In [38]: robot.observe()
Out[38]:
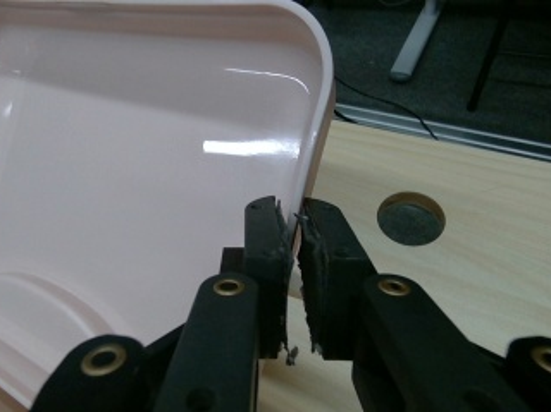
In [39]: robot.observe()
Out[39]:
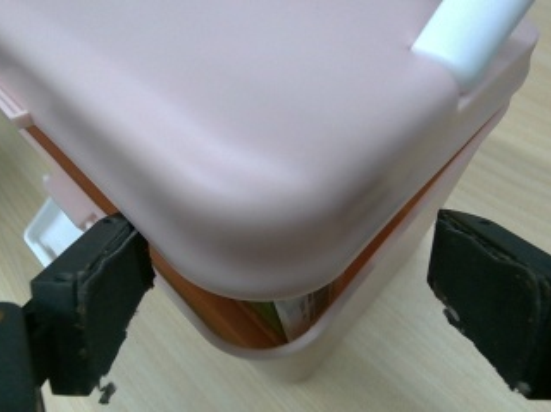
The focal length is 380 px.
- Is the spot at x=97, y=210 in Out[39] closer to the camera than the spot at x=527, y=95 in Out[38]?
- Yes
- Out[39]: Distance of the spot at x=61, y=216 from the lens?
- 16.6 cm
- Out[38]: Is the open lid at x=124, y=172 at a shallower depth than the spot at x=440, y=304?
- Yes
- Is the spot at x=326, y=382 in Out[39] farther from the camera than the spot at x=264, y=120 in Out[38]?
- Yes
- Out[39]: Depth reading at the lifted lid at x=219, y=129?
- 6.8 cm
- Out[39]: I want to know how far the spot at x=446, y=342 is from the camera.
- 22.5 cm
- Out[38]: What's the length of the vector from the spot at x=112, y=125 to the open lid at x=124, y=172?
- 2.7 cm
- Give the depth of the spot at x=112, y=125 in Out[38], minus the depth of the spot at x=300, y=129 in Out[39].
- 12.4 cm
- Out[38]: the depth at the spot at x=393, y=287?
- 7.3 cm
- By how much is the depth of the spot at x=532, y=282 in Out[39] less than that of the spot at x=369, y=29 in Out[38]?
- 140.9 cm
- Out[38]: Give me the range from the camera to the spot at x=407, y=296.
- 6.9 cm
